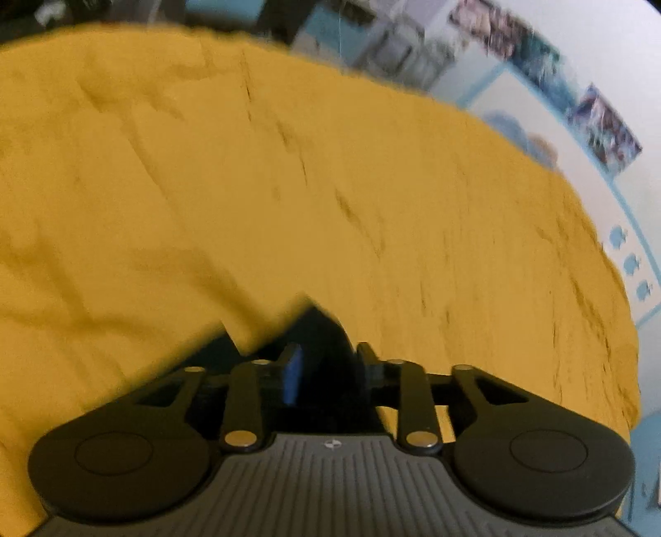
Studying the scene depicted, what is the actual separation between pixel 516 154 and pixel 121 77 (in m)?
1.100

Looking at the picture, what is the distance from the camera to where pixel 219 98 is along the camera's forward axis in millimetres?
278

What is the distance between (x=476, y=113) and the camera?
1.404 metres

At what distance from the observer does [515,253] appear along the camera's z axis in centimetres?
59.4

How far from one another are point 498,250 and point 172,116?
0.566m

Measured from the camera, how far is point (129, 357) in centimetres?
14.2

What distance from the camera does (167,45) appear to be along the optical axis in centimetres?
25.4

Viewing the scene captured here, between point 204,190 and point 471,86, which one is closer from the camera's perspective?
point 204,190

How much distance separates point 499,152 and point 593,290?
2.002 feet

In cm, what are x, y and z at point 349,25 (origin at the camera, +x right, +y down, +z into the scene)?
(8.9, -138.3, 130.2)

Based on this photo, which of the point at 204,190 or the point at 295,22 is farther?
the point at 295,22

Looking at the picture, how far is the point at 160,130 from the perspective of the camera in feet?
0.734

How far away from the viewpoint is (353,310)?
9.65 inches

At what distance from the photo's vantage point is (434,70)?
1.357 meters

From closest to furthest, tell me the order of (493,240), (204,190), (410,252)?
(204,190), (410,252), (493,240)

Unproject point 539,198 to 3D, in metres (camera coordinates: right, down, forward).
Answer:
(0.706, -0.260, 0.862)

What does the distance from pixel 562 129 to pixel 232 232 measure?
1733 mm

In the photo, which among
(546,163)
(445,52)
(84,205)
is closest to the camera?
(84,205)

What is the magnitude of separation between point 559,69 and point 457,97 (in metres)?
0.667

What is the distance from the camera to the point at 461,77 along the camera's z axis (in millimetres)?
1403

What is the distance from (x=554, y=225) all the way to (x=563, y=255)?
0.355 ft

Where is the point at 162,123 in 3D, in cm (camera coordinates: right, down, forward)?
(-15.8, -13.9, 22.8)

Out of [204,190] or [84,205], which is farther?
[204,190]
